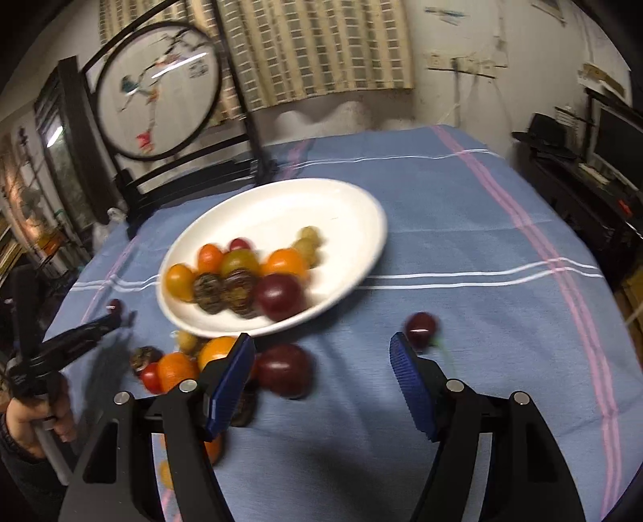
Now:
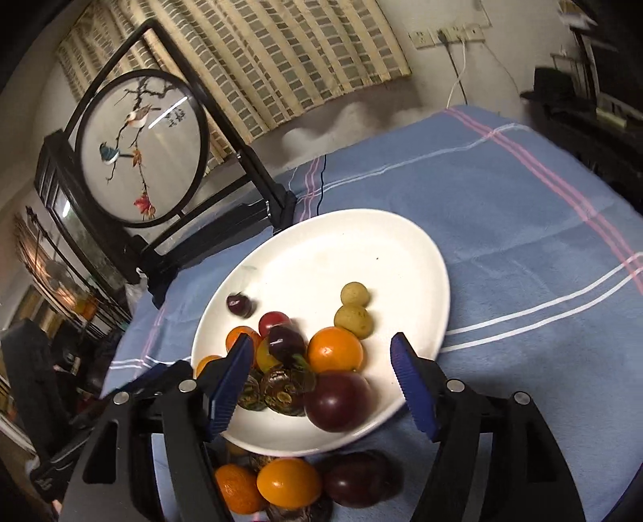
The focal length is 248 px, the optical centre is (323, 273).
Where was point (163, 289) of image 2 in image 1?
[138, 224]
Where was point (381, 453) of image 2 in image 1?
[309, 355]
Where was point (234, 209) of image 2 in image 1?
[223, 163]
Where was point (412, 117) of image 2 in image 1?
[402, 125]
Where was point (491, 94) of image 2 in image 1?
[485, 126]
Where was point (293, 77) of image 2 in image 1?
[306, 63]
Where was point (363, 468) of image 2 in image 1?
[292, 351]
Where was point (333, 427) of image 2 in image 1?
[274, 312]
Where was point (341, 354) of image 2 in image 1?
[290, 265]
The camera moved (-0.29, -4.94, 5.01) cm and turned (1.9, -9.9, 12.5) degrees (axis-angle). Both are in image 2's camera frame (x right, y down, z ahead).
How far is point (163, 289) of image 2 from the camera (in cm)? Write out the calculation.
In image 1: (138, 224)
Lens distortion: too large to triangulate
Depth by eye ≈ 47.4 cm
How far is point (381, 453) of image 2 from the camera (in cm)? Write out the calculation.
In image 1: (309, 355)
Lens distortion: too large to triangulate
Depth by eye ≈ 12.3 cm
